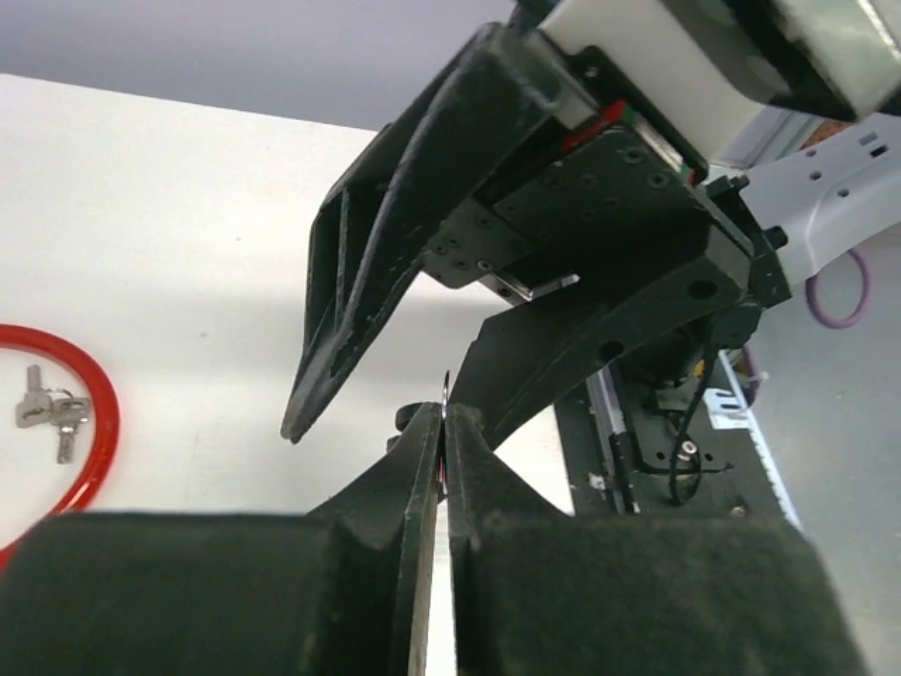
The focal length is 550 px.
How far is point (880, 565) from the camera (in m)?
0.392
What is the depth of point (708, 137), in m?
0.135
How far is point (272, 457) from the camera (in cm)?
33.3
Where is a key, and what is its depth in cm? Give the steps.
Pixel: (71, 411)
Edges: (70, 397), (70, 461)
Apparent size = 461 - 397 = 64 px
Physical size ~ 3.9 cm
Distance from the camera = focal length * physical size / apparent size = 550 * 3.9 / 64 = 33.5 cm
